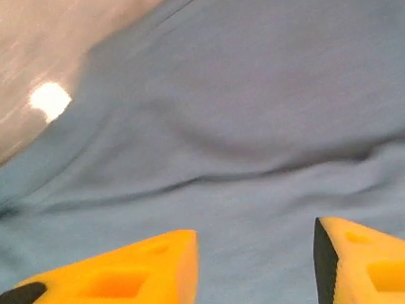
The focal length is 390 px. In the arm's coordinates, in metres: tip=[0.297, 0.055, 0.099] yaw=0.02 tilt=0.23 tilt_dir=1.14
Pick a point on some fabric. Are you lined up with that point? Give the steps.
Fabric: at (335, 74)
Spot straight below the gripper: (236, 119)
Offset right in the picture: about 0.046 m
Offset up in the picture: about 0.020 m
Picture right, in the arm's axes = (cos(yaw), sin(yaw)) = (cos(0.02), sin(0.02)) = (1.000, 0.020)
Picture up, in the arm's axes = (-sin(yaw), cos(yaw)) = (-0.020, 1.000)
Move = offset right * picture right + offset up * picture up = 0.046 * (1.000, 0.020) + 0.020 * (-0.020, 1.000) = (0.046, 0.021) m
Target = tip + move = (0.297, 0.055) + (0.046, 0.021) = (0.343, 0.076) m
Distance to move = sqrt(0.046^2 + 0.021^2) = 0.051 m
Lined up (within 0.02 m)? 0.051 >= 0.02, so no
